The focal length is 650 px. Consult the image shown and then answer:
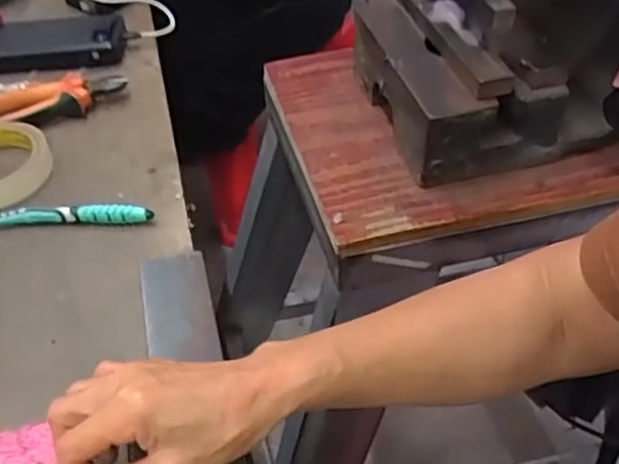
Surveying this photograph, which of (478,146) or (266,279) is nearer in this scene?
(478,146)

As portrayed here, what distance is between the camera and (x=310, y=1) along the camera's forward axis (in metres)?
1.088

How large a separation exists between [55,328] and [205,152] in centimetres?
83.9

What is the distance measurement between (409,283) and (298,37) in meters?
0.665

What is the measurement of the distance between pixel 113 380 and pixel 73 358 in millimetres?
116

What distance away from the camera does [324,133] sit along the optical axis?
658 mm

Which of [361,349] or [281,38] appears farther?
[281,38]

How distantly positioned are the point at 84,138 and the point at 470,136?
1.165 ft

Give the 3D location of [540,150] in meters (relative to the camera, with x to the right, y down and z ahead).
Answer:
(0.210, -0.075, 0.612)

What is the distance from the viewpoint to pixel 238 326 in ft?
3.660

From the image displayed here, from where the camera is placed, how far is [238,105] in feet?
3.928

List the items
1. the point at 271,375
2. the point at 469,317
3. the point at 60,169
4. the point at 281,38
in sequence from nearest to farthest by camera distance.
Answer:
the point at 271,375 < the point at 469,317 < the point at 60,169 < the point at 281,38

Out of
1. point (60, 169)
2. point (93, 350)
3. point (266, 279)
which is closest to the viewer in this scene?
point (93, 350)

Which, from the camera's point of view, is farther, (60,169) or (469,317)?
(60,169)

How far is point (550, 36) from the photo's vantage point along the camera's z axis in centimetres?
60.7

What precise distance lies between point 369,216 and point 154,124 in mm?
224

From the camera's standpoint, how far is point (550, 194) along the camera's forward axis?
0.598m

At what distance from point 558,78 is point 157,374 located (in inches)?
16.97

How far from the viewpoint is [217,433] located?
0.341 metres

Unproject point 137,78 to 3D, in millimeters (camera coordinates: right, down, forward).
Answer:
(-186, -166, 696)

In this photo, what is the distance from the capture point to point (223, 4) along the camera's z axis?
3.292 ft

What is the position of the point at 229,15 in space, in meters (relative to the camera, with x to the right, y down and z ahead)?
(-0.127, -0.343, 1.029)

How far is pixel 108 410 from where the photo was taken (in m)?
0.329
